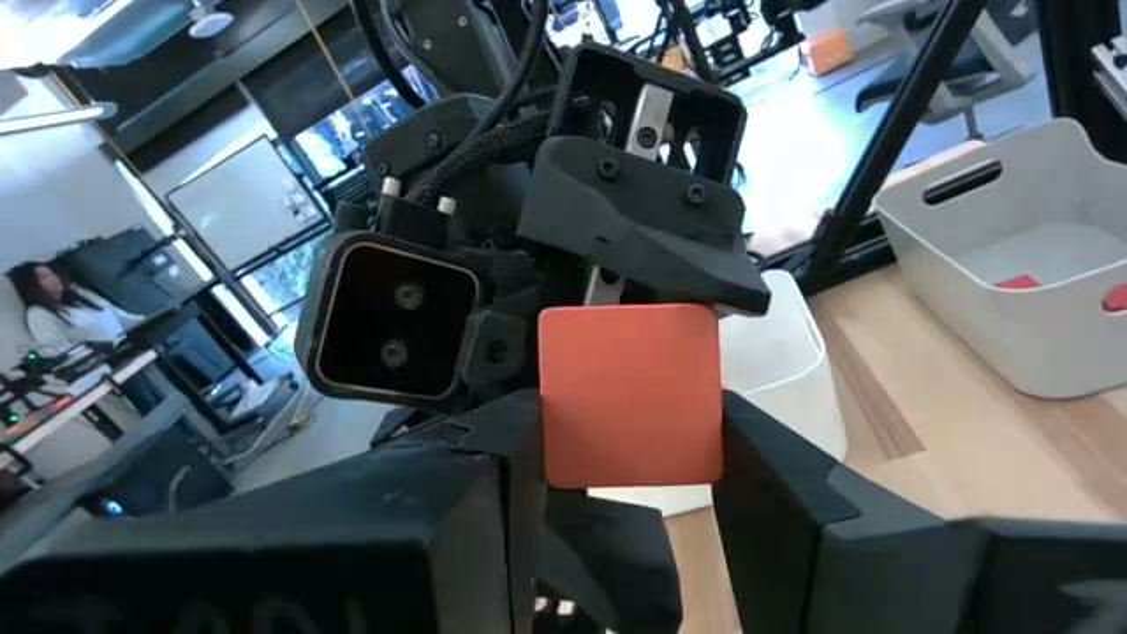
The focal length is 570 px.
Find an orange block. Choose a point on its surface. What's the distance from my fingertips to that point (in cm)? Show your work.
Where the fingertips would meet: pixel (622, 421), depth ≈ 11.0 cm
Orange block: pixel (627, 354), depth ≈ 9.5 cm
Forward = object depth - fingertip depth = 9.5 - 11.0 = -1.5 cm
Right of the fingertips ≈ 0.0 cm
Down from the fingertips ≈ -1.4 cm
Distance = sqrt(forward^2 + right^2 + down^2) = sqrt((-1.5)^2 + 0.0^2 + (-1.4)^2) = 2.1 cm
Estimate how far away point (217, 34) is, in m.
4.131
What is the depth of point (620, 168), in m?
0.147
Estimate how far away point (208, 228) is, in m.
4.717
